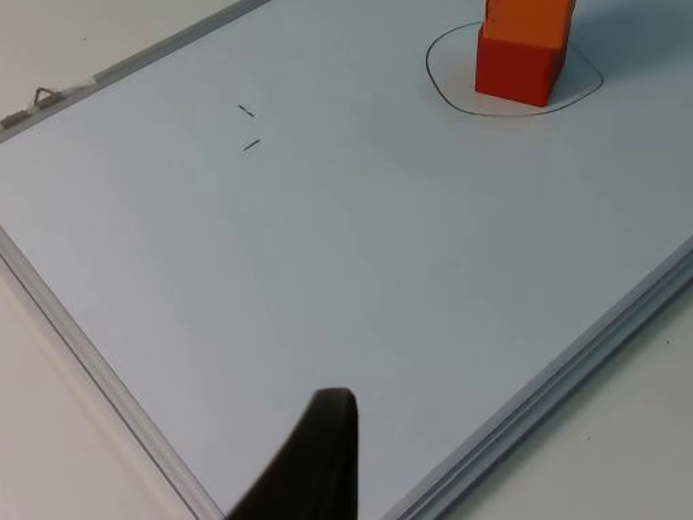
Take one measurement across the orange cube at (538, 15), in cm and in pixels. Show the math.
True span: about 5.2 cm
Edge pixels: (485, 6), (570, 21)
Apparent span = sqrt((570 - 485)^2 + (21 - 6)^2) = 86 px
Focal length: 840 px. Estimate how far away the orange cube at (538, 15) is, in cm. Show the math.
Distance = focal length * true span / apparent span = 840 * 5.2 / 86 = 50.8 cm
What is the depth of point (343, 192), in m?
0.526
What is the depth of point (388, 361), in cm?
44.5
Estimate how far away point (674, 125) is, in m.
0.549
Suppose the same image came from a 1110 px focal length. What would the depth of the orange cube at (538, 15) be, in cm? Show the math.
Distance = focal length * true span / apparent span = 1110 * 5.2 / 86 = 67.1 cm
